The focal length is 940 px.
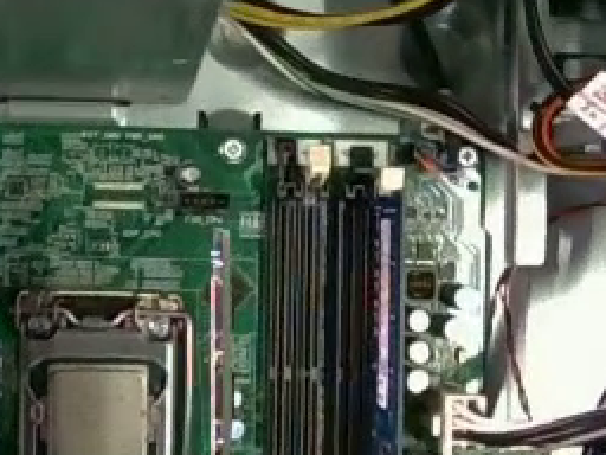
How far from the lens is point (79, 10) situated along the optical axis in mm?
166

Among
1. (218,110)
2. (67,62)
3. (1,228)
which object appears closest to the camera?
(67,62)

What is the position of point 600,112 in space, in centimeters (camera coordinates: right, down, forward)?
(7.1, -2.8, 23.7)

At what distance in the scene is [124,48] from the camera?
7.99 inches

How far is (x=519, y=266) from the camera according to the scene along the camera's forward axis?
0.310m

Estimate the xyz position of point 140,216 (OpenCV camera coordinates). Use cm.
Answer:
(-5.0, -0.3, 28.3)

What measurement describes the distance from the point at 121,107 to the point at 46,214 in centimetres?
4.1

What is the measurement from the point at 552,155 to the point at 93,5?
162 millimetres

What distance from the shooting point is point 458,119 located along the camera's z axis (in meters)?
0.293

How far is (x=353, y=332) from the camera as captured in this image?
0.288m

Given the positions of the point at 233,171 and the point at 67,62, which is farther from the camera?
the point at 233,171

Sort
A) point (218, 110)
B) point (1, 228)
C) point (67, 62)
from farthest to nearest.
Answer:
1. point (218, 110)
2. point (1, 228)
3. point (67, 62)

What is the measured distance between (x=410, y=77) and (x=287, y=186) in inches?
2.33

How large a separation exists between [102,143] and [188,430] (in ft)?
0.296

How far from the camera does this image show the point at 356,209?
0.287 meters

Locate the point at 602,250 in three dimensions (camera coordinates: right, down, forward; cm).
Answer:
(9.7, 0.7, 32.5)

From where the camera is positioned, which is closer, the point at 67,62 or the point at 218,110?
the point at 67,62

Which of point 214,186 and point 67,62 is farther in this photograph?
point 214,186

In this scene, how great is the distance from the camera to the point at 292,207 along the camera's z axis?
0.286 metres

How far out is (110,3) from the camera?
16.2 centimetres

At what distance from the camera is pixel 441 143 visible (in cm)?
29.8

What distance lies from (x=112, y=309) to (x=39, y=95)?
0.068 meters
